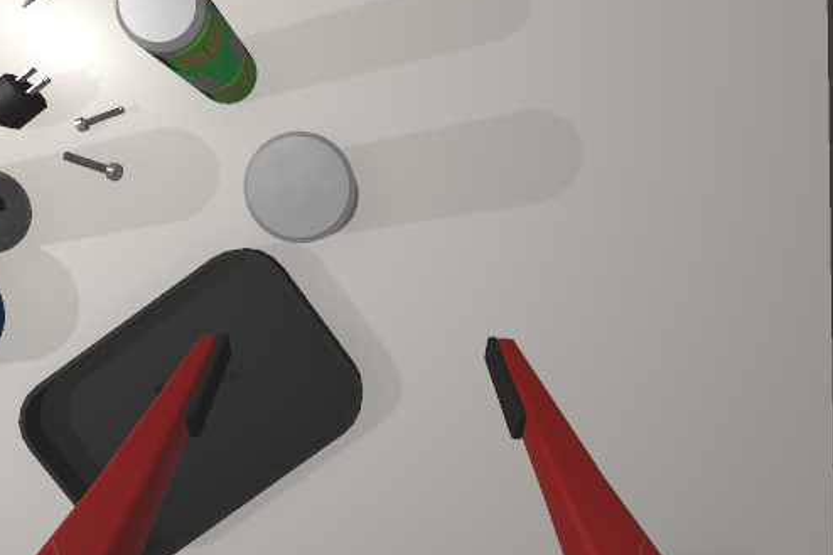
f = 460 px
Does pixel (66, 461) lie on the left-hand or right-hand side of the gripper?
Should be left.
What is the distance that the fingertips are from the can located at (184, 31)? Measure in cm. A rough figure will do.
About 24 centimetres straight-line.
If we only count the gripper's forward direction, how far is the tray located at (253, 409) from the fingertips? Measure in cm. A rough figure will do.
21 centimetres from the fingertips.
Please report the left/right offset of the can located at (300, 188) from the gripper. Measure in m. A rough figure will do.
Approximately 0.04 metres to the left.
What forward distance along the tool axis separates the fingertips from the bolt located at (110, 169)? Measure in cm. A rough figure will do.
28 centimetres along the approach axis.
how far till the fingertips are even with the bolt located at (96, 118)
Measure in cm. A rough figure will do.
Still 31 centimetres.
